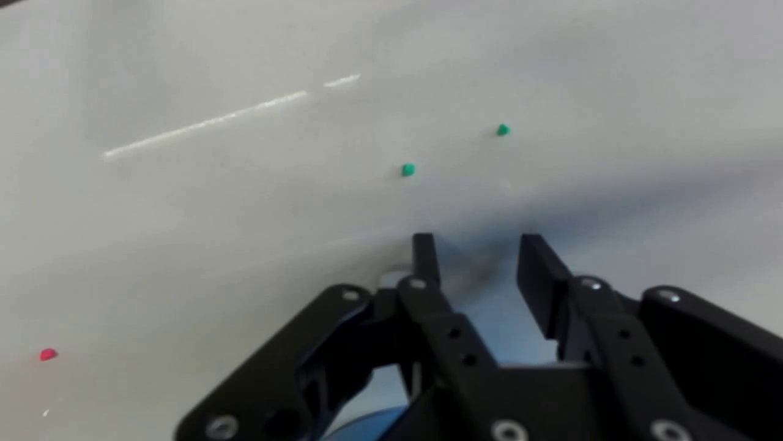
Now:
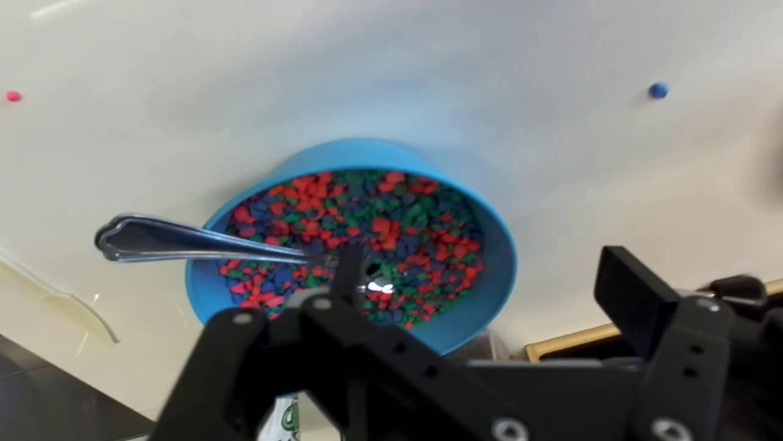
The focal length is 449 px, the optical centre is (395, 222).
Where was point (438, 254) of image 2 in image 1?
out of view
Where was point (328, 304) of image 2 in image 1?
on the gripper
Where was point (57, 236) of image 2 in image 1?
out of view
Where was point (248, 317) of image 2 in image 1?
on the gripper
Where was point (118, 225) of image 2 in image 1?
out of view
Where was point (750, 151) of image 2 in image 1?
out of view
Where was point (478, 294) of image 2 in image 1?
out of view
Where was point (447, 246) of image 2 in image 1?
out of view
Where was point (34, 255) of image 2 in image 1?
out of view
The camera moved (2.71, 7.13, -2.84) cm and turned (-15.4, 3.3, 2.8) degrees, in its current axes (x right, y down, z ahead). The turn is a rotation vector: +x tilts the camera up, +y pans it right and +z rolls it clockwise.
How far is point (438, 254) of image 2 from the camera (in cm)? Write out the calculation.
Match in image 1: out of view, so can't triangulate
Depth: about 27.7 cm
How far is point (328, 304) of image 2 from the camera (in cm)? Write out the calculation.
Match in image 1: it moves with the camera, so can't triangulate
Depth: about 11.6 cm
